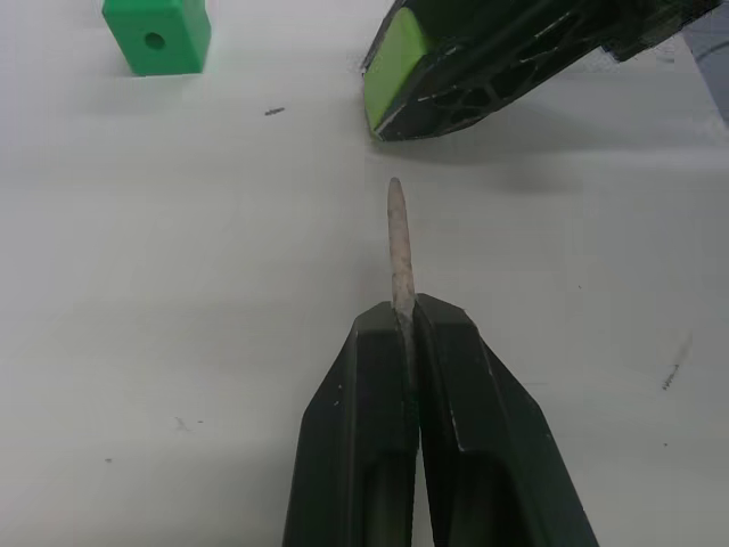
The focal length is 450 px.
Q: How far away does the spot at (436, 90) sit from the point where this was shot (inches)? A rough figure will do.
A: 5in, roughly.
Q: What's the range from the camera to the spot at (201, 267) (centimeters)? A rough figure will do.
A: Roughly 13cm from the viewpoint.
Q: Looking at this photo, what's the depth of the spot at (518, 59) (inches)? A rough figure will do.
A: Approximately 5in.
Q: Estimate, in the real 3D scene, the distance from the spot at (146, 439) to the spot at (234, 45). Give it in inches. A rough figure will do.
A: Estimated: 6in.
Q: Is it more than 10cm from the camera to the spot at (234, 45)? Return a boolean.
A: True
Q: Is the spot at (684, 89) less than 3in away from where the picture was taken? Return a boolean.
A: False
